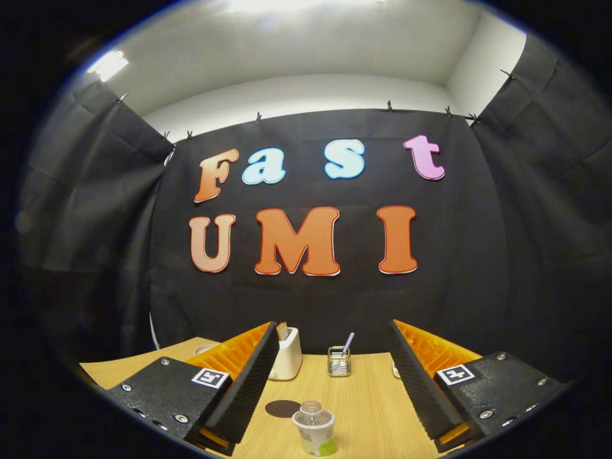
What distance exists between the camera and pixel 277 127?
1115mm

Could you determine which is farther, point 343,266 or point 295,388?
point 343,266

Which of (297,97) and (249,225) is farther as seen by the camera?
(297,97)

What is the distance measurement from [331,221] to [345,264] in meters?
0.20

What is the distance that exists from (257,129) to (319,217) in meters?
0.79

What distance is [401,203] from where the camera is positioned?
798mm

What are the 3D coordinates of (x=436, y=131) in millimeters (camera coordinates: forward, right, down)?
(876, 659, -600)

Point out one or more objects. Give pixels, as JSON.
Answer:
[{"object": "wooden counter", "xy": [367, 406]}]

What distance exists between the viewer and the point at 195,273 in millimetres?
968

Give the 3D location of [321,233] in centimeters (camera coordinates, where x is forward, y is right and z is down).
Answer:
(82.7, 5.7, 1.9)

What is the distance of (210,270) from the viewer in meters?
0.94

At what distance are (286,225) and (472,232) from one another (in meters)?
0.77

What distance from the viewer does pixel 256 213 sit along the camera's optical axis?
3.088 ft

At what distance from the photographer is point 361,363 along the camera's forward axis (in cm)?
55.9

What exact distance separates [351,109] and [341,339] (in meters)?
1.30

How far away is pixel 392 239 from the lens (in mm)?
767

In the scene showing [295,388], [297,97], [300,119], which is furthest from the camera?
[297,97]

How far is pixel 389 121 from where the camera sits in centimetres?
95.2
